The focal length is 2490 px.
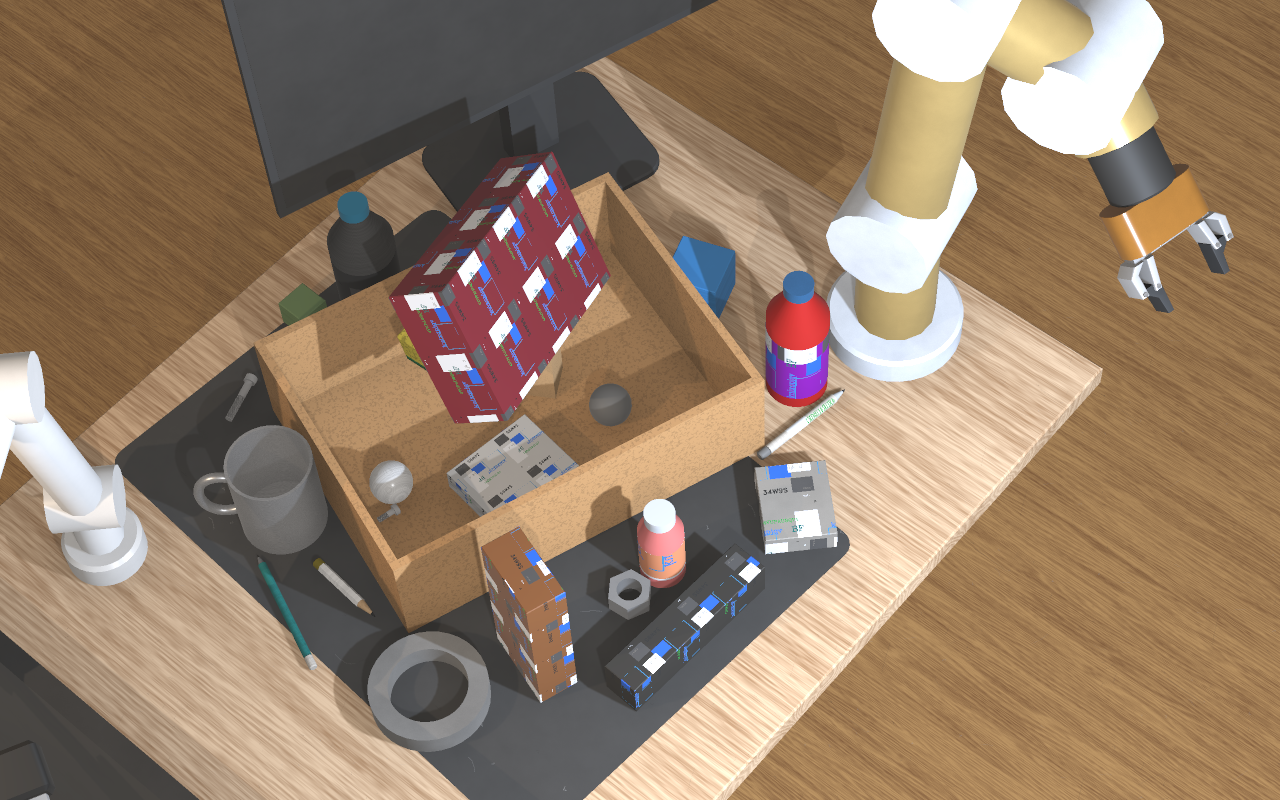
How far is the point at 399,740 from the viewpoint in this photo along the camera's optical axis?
230.6cm

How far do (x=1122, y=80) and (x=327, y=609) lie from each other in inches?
35.31

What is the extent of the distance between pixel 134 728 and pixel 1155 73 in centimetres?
216.8

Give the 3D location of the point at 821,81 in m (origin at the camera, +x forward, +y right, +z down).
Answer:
(3.905, 0.284, -0.499)

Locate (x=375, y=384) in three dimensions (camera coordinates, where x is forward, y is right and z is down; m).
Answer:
(2.540, -0.270, -0.016)

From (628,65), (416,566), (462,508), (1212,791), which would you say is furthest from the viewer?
(628,65)

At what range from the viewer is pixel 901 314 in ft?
8.100

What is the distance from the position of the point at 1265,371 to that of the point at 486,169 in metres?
1.401

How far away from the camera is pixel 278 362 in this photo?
2461 millimetres

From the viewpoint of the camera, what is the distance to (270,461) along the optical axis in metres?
2.446

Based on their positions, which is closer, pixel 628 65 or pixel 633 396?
pixel 633 396

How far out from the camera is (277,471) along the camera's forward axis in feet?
8.079

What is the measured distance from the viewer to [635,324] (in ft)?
8.426

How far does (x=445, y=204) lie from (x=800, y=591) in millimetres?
603

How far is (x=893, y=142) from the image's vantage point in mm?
2257

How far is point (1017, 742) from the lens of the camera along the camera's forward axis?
10.713 ft

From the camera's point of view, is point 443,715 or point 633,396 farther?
point 633,396

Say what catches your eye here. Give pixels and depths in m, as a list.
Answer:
- box (685,627): 2.325 m
